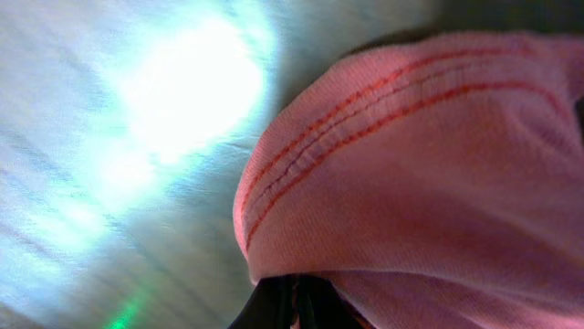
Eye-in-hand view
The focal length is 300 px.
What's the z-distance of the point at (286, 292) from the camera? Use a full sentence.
The depth of the point at (286, 292) is 6.8 cm.

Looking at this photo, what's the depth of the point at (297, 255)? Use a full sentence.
The point at (297, 255) appears at a camera distance of 7.9 cm.

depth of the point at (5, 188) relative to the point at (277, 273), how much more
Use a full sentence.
How much farther the point at (5, 188) is than the point at (277, 273) from the camera: 2.5 cm.

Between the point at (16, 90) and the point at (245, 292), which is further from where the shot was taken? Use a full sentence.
Given the point at (245, 292) and the point at (16, 90), the farther one from the lens is the point at (245, 292).

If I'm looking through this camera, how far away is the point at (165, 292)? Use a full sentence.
The depth of the point at (165, 292) is 12.5 cm.

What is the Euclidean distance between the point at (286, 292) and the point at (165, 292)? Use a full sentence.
distance from the point at (286, 292) to the point at (165, 292) is roughly 8.2 cm

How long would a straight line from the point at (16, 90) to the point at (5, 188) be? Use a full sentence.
The straight-line distance between the point at (16, 90) and the point at (5, 188) is 4.2 cm.

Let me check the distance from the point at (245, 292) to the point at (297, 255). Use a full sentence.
A straight line from the point at (245, 292) to the point at (297, 255) would be 5.5 cm long.

